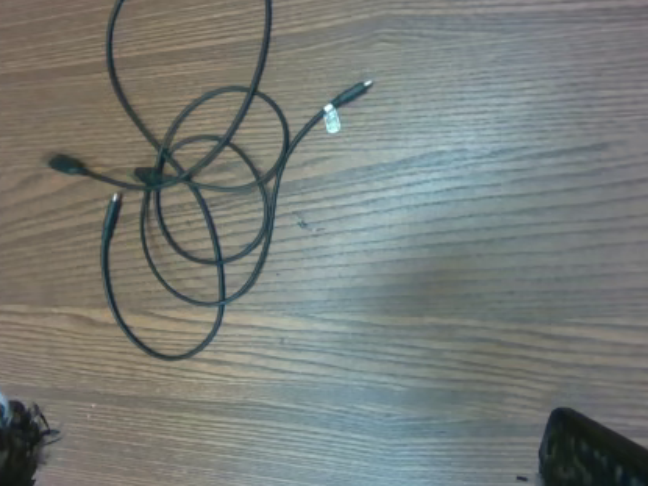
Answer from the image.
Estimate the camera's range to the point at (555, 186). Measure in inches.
14.0 inches
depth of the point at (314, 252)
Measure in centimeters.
38.8 centimeters
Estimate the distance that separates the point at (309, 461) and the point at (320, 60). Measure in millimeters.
308 millimeters
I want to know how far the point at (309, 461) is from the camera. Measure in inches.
15.4 inches
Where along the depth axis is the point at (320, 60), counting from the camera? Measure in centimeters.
38.5 centimeters
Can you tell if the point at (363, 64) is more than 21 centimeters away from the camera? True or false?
true
